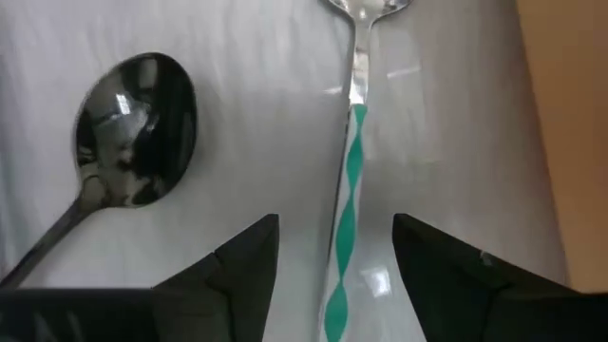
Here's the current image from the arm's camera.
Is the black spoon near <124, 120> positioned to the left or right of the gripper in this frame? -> left
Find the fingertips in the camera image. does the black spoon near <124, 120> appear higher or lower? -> higher
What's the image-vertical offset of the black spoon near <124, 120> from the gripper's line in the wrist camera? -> up 3.8 centimetres
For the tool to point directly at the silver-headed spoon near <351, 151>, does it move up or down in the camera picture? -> up
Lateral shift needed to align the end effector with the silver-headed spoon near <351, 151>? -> right 0.6 centimetres
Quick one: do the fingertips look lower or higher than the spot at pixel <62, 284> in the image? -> higher
